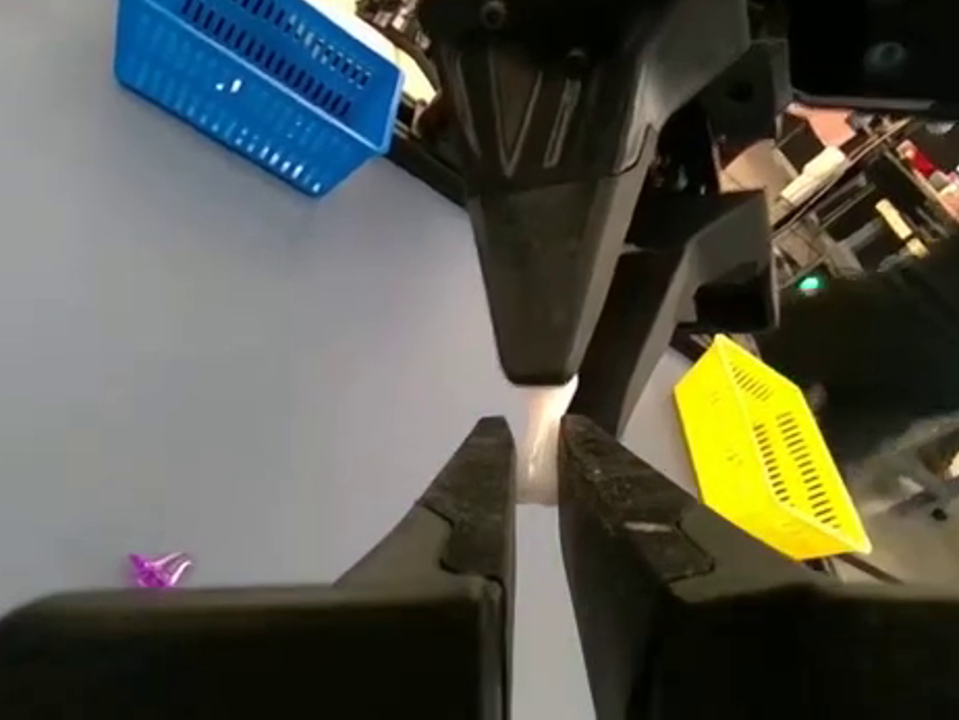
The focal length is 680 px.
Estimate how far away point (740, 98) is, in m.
0.17
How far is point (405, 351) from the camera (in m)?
0.37
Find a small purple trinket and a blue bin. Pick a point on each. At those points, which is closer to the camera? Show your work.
Small purple trinket: at (171, 571), depth ≈ 22.5 cm
Blue bin: at (291, 111), depth ≈ 35.5 cm
Compare the depths: 22.5 < 35.5
Answer: small purple trinket
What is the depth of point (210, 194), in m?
0.35
